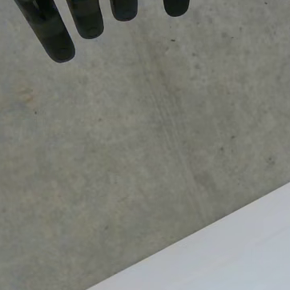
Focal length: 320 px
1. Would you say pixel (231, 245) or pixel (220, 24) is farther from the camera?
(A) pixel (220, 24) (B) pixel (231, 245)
(A) pixel (220, 24)
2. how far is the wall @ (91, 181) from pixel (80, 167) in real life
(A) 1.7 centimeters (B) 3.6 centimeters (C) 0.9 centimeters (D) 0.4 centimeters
(B) 3.6 centimeters
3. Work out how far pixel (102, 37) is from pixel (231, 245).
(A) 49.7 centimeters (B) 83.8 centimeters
(A) 49.7 centimeters
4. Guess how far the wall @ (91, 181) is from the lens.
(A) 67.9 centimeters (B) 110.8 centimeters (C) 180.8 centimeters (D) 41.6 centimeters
(A) 67.9 centimeters
